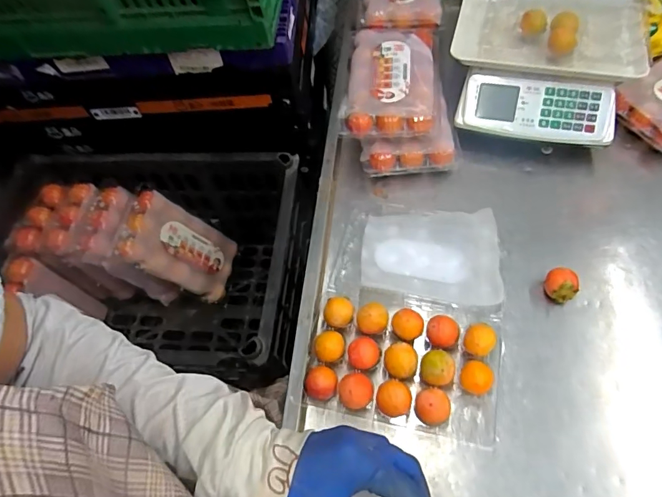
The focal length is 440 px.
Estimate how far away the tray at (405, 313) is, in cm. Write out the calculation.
Edges: (391, 211), (391, 436)
Actual span ≈ 28.5 cm
Span in pixels = 436 − 211 = 225 px
Distance = focal length × actual span / span in pixels = 440 × 28.5 / 225 = 55.7 cm
